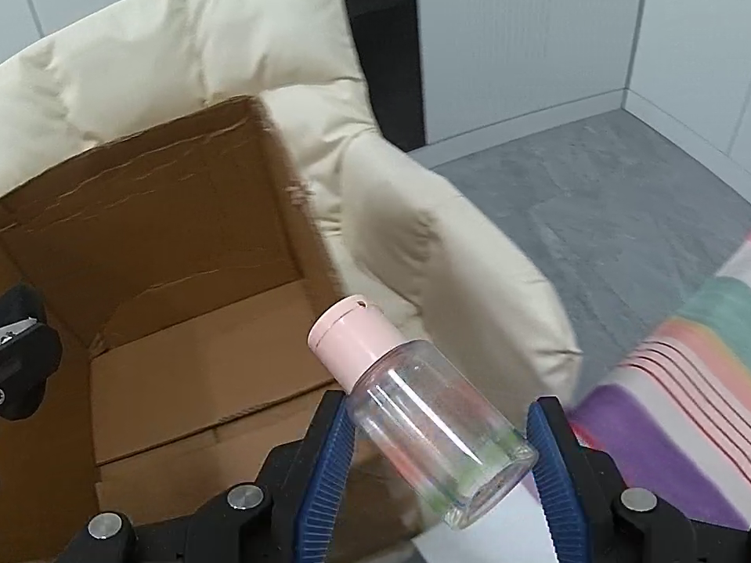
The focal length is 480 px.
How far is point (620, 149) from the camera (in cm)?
132.1
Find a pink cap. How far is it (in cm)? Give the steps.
Position in the image: (353, 334)
Edge pixels: (324, 363), (381, 312)
Size in pixels = sqrt((381 - 324)^2 + (363 - 312)^2) = 76 px
Real size ≈ 1.9 cm
Depth = focal length * real size / size in pixels = 480 * 1.9 / 76 = 12.0 cm
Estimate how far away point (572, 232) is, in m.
1.108
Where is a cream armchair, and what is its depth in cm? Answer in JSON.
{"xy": [258, 23], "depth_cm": 43.6}
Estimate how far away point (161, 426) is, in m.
0.377
